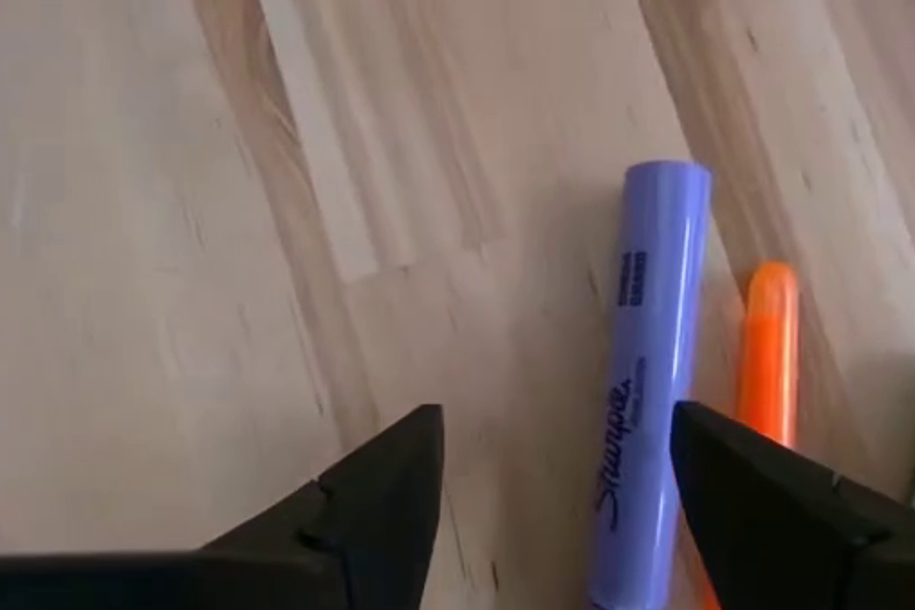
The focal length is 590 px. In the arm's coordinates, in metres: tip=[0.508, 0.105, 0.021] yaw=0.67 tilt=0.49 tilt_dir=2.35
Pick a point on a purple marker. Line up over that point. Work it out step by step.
Purple marker: at (645, 397)
Spot straight below the gripper: (561, 420)
Offset right in the picture ≈ 0.017 m
Offset up in the picture ≈ 0.006 m
Picture right, in the arm's axes = (cos(yaw), sin(yaw)) = (cos(0.67), sin(0.67)) = (0.784, 0.621)
Picture up, in the arm's axes = (-sin(yaw), cos(yaw)) = (-0.621, 0.784)
Move = offset right × picture right + offset up × picture up = 0.017 × (0.784, 0.621) + 0.006 × (-0.621, 0.784) = (0.010, 0.015) m
New position = tip + move = (0.508, 0.105) + (0.010, 0.015) = (0.518, 0.120) m
Length of the move = √(0.010² + 0.015²) = 0.018 m
Lined up to begin with (within 0.02 m)? 0.018 < 0.02, so yes
